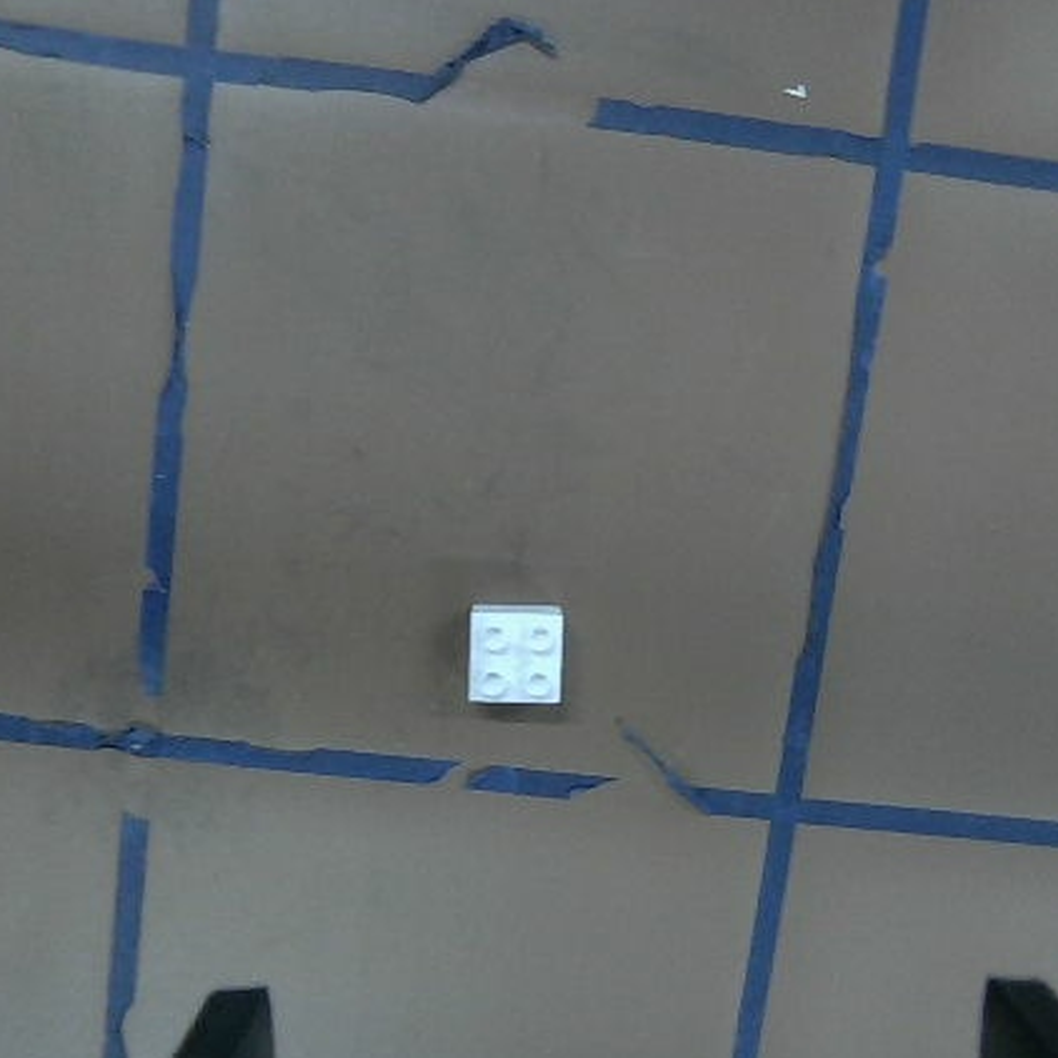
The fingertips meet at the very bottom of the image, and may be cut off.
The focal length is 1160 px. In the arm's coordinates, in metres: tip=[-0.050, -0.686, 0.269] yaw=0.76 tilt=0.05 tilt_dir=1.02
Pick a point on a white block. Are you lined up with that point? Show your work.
White block: pixel (516, 641)
Where the gripper would land: (540, 694)
Offset right in the image ≈ -0.008 m
Offset up in the image ≈ 0.018 m
Image right, in the arm's axes = (cos(yaw), sin(yaw)) = (cos(0.76), sin(0.76)) = (0.725, 0.689)
Image up, in the arm's axes = (-sin(yaw), cos(yaw)) = (-0.689, 0.725)
Move = offset right × image right + offset up × image up = -0.008 × (0.725, 0.689) + 0.018 × (-0.689, 0.725) = (-0.018, 0.008) m
Target = tip + move = (-0.050, -0.686) + (-0.018, 0.008) = (-0.068, -0.678) m
Distance to move = √((-0.018)² + 0.008²) = 0.01970 m
Lined up (within 0.02 m)? 0.01970 < 0.02, so yes
